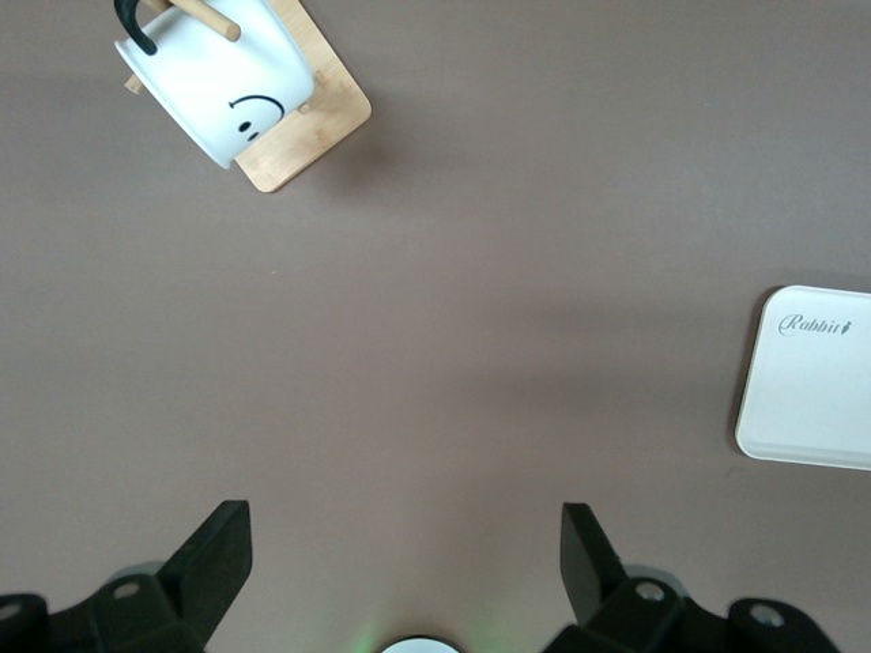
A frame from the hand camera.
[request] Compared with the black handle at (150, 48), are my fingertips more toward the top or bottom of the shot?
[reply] The fingertips are nearer the bottom of the shot than the black handle at (150, 48).
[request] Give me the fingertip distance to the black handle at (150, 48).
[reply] The fingertips are 30.9 cm from the black handle at (150, 48).
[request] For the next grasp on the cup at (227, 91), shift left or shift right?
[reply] That's left.
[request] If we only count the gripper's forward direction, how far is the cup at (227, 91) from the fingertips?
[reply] Estimated 17.2 cm.
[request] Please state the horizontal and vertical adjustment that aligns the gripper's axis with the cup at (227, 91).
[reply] To line the gripper up with the cup at (227, 91) in its own frame, it should move 11.9 cm left and 19.4 cm up.
